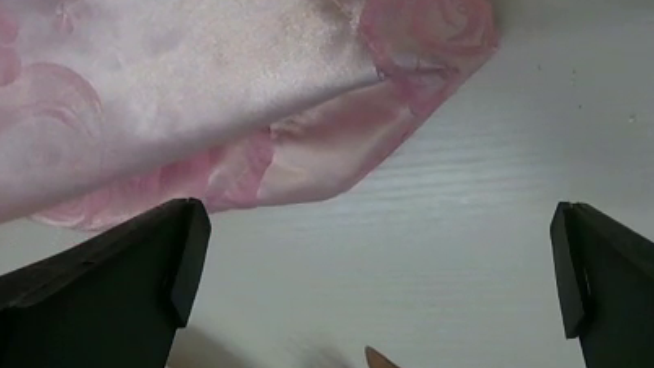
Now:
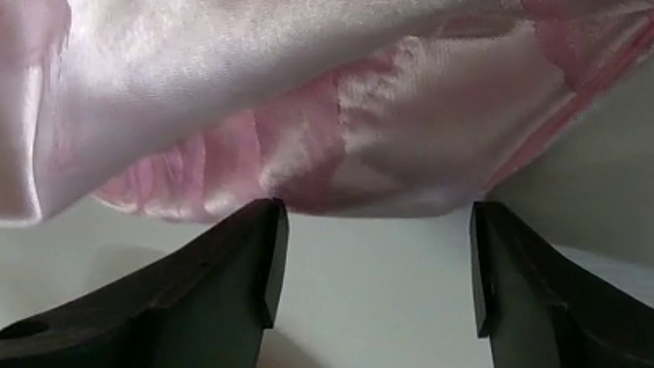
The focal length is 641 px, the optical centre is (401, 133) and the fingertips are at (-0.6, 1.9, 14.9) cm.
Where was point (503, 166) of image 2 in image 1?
[372, 161]
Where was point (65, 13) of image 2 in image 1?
[79, 80]
